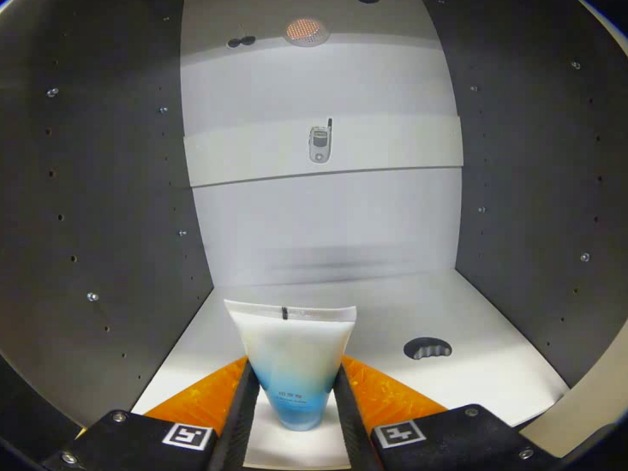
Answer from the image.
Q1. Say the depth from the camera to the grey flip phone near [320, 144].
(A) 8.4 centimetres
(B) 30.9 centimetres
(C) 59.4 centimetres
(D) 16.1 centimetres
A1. B

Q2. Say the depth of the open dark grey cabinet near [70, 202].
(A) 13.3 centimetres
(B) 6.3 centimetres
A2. A

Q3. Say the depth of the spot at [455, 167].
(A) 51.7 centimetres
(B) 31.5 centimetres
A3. B

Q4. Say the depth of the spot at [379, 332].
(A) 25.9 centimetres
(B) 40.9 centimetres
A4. A

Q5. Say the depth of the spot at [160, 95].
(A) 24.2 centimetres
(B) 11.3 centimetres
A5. A

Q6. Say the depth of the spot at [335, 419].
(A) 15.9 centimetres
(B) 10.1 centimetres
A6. A

